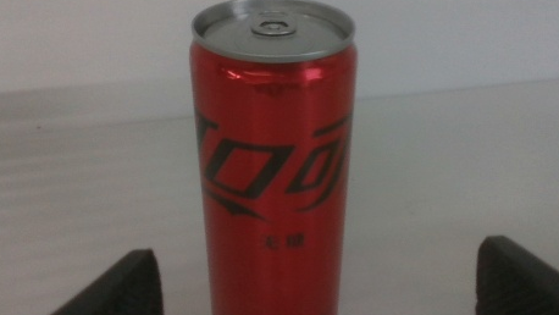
Straight-line distance, the point at 498,153 to the point at 212,125?
a) 0.187 m b) 0.308 m
Answer: b)
Quick one: depth of the point at 212,125?
a) 0.183 m b) 0.115 m
Answer: a)
Say the depth of the point at 507,120.
a) 0.939 m b) 0.467 m
Answer: b)
Looking at this photo, is the point at 457,112 or the point at 105,84 farther from where the picture was taken?
a) the point at 105,84 b) the point at 457,112
Answer: b)
From the camera, how far is the point at 64,117?
a) 0.275 m b) 0.419 m
Answer: b)
